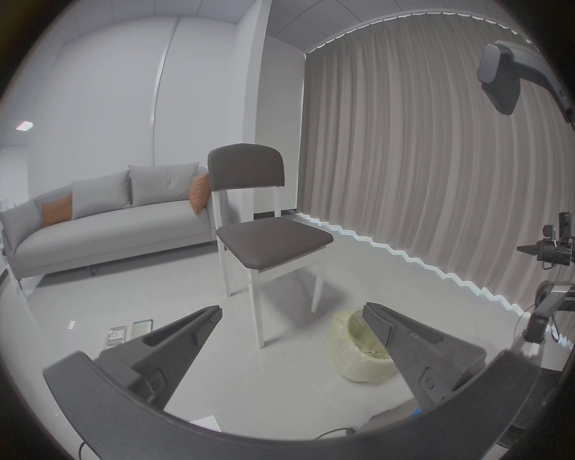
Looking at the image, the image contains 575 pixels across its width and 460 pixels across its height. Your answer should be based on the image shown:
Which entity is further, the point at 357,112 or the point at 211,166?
the point at 357,112

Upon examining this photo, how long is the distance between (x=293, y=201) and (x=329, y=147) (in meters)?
1.035

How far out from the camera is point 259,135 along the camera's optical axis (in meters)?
1.856

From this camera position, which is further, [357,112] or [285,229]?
[357,112]

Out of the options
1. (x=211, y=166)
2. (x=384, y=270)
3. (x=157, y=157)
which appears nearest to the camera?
(x=211, y=166)

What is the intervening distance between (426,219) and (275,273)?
4.908 ft

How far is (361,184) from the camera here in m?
1.700

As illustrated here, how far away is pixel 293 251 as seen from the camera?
477mm

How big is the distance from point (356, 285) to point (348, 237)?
91.3cm

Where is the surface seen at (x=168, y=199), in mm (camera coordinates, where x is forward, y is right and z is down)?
(1244, -1153, -309)

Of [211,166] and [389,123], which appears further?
[389,123]

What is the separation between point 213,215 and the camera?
1.135 m

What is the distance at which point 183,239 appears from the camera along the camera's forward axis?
3.488 feet

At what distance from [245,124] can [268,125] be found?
96.8cm

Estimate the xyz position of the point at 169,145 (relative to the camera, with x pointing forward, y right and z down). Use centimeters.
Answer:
(129.9, -129.3, -94.1)

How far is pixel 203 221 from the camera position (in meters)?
1.093

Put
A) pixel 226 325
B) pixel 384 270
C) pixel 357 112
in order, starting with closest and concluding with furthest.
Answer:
pixel 226 325
pixel 384 270
pixel 357 112

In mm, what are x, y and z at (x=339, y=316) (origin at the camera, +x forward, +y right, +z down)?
(471, 174, 290)

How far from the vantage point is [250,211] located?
4.577ft

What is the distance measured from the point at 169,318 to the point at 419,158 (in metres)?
2.219

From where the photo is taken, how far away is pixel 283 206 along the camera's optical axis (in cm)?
244.9

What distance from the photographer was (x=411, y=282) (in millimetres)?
969

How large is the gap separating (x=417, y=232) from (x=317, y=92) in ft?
7.544
